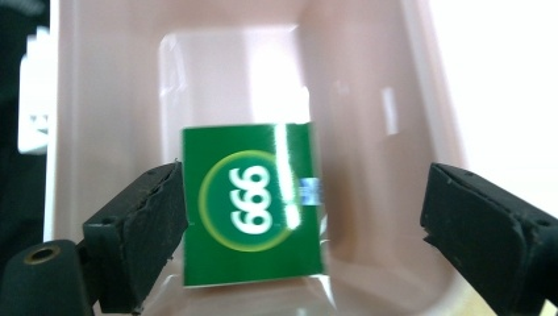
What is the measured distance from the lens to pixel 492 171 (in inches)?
10.23

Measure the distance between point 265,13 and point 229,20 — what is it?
32 mm

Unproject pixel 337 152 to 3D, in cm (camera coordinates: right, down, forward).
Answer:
(4.8, -0.5, 23.5)

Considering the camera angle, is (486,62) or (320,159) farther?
(486,62)

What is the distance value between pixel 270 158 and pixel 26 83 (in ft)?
0.401

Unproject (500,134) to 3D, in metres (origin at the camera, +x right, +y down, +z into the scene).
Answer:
(0.210, -0.021, 0.268)

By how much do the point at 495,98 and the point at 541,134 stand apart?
2.18 inches

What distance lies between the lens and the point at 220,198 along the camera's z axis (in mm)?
166

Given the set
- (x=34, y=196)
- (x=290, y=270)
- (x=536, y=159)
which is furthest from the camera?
(x=536, y=159)

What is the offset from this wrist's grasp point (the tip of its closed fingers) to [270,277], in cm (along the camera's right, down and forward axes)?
(-1.3, 6.1, 4.9)

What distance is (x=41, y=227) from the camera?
214mm

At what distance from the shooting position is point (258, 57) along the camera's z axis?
0.255m

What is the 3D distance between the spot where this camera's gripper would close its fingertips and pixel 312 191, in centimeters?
6.1

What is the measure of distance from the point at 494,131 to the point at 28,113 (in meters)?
0.345

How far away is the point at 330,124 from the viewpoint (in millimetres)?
239

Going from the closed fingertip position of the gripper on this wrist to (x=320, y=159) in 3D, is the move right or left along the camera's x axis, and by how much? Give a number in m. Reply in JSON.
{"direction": "right", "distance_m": 0.027}

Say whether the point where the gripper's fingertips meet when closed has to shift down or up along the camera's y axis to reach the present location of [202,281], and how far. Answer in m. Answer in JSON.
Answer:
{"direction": "down", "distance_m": 0.062}

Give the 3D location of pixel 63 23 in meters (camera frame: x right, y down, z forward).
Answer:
(-0.089, -0.056, 0.118)

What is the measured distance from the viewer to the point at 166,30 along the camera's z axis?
0.807 ft

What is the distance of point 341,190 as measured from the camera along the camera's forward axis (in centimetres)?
23.1

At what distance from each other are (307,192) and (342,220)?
0.073m

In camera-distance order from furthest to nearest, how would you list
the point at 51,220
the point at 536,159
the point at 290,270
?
1. the point at 536,159
2. the point at 290,270
3. the point at 51,220

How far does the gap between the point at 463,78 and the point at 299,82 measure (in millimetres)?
162

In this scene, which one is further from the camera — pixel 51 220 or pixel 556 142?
pixel 556 142

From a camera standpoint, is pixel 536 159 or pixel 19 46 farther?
pixel 536 159

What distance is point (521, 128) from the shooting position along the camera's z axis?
27.1cm

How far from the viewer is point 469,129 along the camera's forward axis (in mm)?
265
